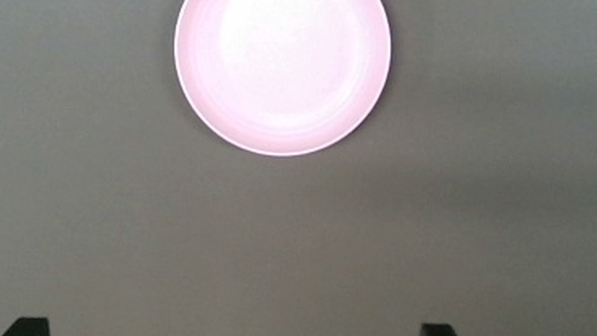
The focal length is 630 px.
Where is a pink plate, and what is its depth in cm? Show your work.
Pixel: (283, 47)
Endpoints: (175, 47), (391, 47)
Apparent size = 391 − 175 = 216 px
Real size ≈ 19.9 cm
Distance from the camera = focal length × real size / apparent size = 630 × 19.9 / 216 = 58.0 cm
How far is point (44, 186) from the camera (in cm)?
63.7
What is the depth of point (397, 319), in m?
0.641
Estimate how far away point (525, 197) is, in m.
0.610
